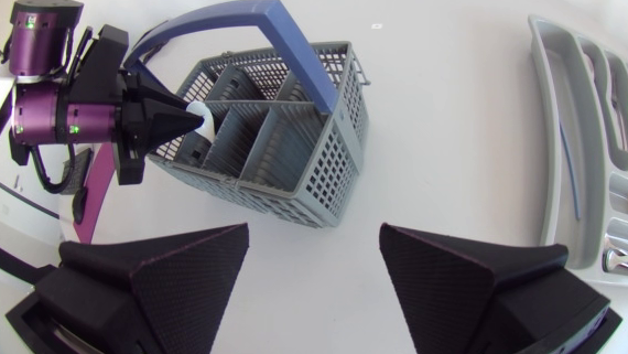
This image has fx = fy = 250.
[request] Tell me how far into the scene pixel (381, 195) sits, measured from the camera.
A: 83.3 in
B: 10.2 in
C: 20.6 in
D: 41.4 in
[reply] B
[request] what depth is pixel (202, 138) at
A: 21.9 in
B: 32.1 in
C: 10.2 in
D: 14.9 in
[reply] C
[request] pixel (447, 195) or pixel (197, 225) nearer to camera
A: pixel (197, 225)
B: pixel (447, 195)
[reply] B
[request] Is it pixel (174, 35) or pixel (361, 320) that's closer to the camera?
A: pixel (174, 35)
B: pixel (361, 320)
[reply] A
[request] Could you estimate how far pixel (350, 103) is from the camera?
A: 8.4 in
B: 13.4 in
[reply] A
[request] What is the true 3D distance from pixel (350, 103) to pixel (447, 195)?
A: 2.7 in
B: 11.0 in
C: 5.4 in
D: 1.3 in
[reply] C
